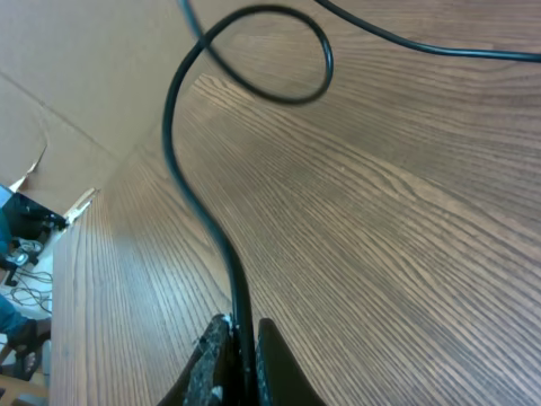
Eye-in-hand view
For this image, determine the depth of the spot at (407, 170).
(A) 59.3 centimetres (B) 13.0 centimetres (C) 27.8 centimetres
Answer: C
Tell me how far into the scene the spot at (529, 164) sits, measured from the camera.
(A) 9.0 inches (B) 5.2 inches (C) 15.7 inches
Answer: A
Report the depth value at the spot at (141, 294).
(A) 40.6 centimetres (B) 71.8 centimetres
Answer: A
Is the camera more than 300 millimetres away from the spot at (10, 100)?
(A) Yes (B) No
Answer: A
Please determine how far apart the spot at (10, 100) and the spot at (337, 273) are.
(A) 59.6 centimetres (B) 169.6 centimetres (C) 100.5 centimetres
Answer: A
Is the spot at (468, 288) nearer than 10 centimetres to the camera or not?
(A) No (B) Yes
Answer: A
